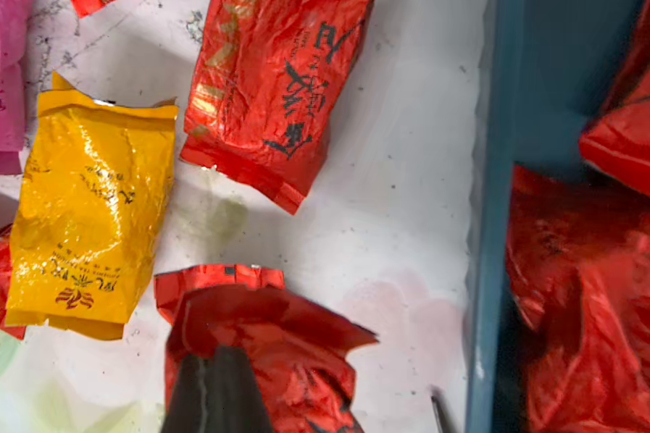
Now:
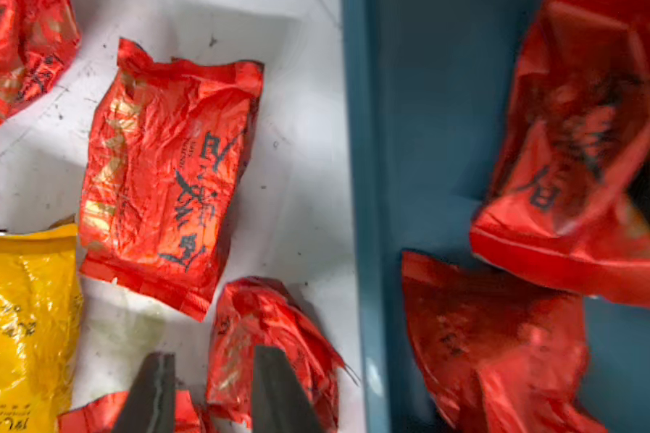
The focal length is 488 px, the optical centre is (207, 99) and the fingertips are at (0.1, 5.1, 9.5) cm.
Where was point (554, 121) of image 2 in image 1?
out of view
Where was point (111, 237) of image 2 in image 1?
[217, 121]
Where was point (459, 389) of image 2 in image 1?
[550, 290]
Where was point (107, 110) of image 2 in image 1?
out of view
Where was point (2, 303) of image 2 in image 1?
[106, 169]
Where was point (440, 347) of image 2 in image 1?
[538, 248]
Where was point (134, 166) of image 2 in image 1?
[244, 53]
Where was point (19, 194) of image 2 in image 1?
[112, 79]
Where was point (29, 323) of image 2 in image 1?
[129, 192]
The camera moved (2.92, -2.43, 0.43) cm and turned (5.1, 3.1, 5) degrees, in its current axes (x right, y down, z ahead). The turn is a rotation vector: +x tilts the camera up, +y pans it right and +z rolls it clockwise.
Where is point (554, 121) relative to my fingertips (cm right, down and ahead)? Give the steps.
In image 1: out of view, so can't triangulate
Estimated depth ≈ 15.3 cm
Right of the camera = (x - centre x) · depth / focal length = (554 - 207) · 15.3 / 488 = 10.9 cm
Down from the camera = (y - centre y) · depth / focal length = (121 - 99) · 15.3 / 488 = 0.7 cm
Offset = (right, down, depth) - fingertips = (10.9, 0.7, 15.3) - (0.1, 5.1, 9.5) = (10.8, -4.4, 5.8) cm
Between the fingers? no
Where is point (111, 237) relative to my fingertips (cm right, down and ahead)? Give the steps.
In image 1: (217, 121)
Lens distortion: small
Corrected for the turn = (217, 121) rotated by (-5.1, -3.1, -5) degrees = (194, 165)
Shift in x = 194 - 111 = 83 px
Pixels from centre = 194 - 207 = -13 px
Depth = (focal length · move right - pixels from centre · move ahead) / shift = (488 · 2.92 - (-13) · 0.43) / 83 = (1424.96 - (-5.59)) / 83 = 1430.55 / 83 = 17.2 cm
Right of the camera ≈ -3.4 cm
Down from the camera ≈ 4.5 cm
Offset = (right, down, depth) - fingertips = (-3.4, 4.5, 17.2) - (0.1, 5.1, 9.5) = (-3.5, -0.6, 7.7) cm
Between the fingers? no
